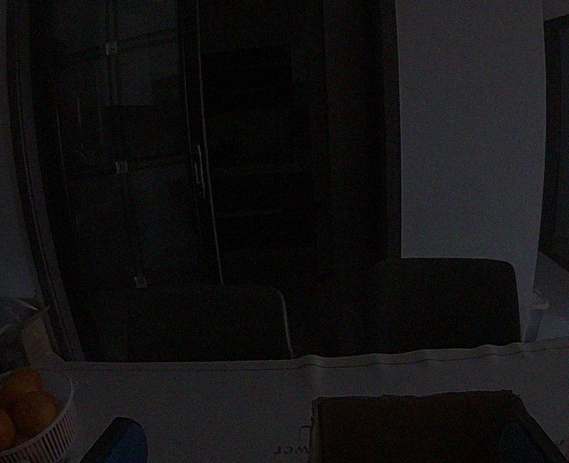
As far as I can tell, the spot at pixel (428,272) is 0.97 m from the camera.
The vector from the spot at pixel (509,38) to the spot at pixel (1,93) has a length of 2.08 m.
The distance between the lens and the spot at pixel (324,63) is 1.67 m.
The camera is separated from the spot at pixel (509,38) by 1.37 m.
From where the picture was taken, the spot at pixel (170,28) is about 1.55 m away.
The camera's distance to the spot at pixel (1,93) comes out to 1.53 m.
